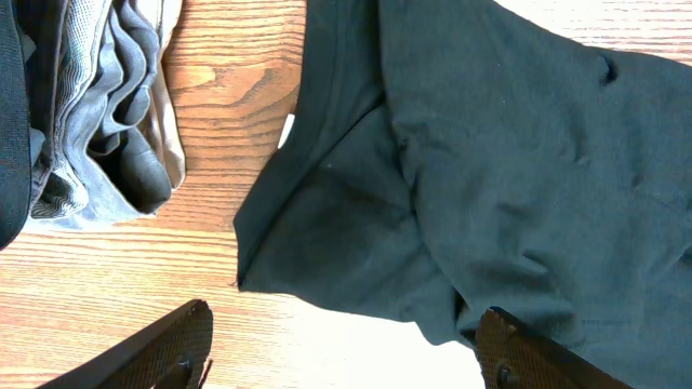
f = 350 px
**Question:** What's nearer the camera in this picture, pixel (504, 302) or pixel (71, 246)?
**Answer:** pixel (504, 302)

**Question:** How far back from the lens is the small white tag near (288, 132) (cm)? No need to be exact.
**Answer:** approx. 24 centimetres

**Question:** nearer the camera? pixel (355, 38) or pixel (262, 236)
**Answer:** pixel (355, 38)

**Question:** Pixel (542, 273) — depth (cm)? No need to be exact.
**Answer:** approx. 23 centimetres

**Question:** Quick one: depth of pixel (39, 203) (cm)? No need to be exact.
**Answer:** approx. 21 centimetres

**Question:** Less than 10 centimetres from the camera: is that where pixel (544, 370) is? Reply YES or NO.
**Answer:** YES

